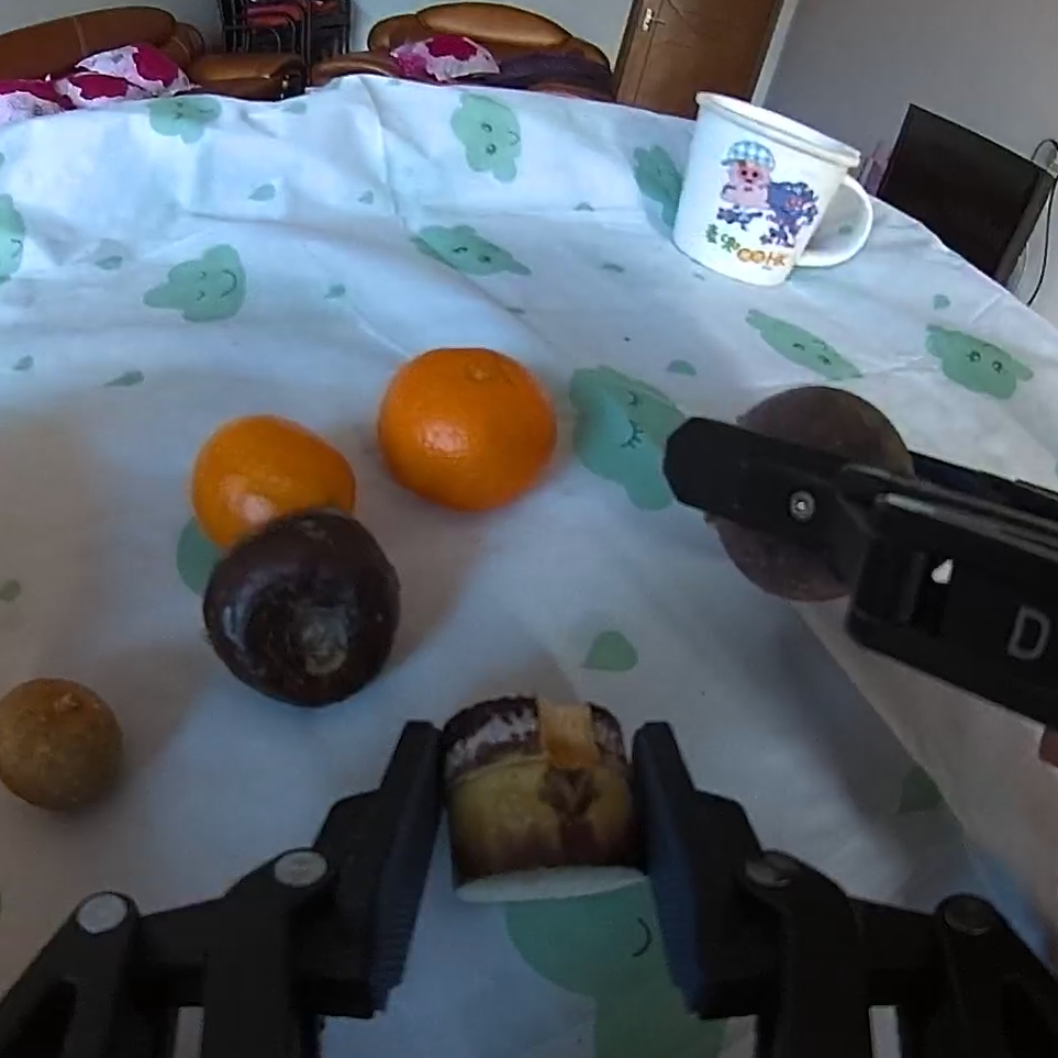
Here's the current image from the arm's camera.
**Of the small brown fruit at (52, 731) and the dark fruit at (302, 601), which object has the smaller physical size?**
The small brown fruit

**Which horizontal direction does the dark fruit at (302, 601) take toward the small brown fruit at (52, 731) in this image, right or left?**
Left

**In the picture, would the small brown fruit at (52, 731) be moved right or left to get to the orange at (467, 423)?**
Right

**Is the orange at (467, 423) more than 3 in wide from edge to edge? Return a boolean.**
False

